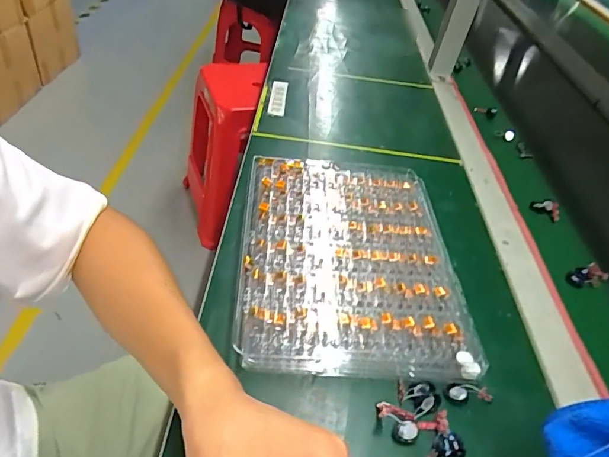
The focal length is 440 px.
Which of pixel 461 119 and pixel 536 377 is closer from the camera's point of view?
pixel 536 377

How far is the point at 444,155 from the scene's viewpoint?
2.082 ft

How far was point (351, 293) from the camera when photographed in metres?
0.385

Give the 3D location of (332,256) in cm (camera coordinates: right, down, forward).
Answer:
(2.6, 2.6, 41.6)

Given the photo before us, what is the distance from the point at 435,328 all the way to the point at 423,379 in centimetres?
4.4

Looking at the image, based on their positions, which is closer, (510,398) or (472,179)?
(510,398)

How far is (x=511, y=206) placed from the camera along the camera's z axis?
548 mm

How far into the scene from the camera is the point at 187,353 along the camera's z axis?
0.283 metres

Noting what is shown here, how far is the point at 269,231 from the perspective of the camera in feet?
1.410

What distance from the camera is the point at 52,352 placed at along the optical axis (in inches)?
46.52

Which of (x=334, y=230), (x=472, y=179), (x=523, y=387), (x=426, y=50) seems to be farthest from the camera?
(x=426, y=50)

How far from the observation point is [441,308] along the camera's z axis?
1.257ft

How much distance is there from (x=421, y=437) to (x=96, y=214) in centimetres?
31.9

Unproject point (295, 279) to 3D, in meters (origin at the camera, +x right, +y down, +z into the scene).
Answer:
(-0.008, 0.046, 0.389)

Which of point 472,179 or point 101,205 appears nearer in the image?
point 101,205

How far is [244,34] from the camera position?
2306 millimetres

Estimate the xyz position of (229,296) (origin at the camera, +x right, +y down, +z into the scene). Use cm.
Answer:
(-7.1, 6.4, 41.3)

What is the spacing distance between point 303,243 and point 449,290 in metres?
0.141

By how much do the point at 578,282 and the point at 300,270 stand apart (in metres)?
0.313

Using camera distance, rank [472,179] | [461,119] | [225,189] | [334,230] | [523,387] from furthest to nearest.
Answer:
[225,189]
[461,119]
[472,179]
[334,230]
[523,387]

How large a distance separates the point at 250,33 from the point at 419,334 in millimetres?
2269

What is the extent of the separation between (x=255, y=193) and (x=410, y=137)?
30.1 centimetres

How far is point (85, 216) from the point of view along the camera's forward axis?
366 mm
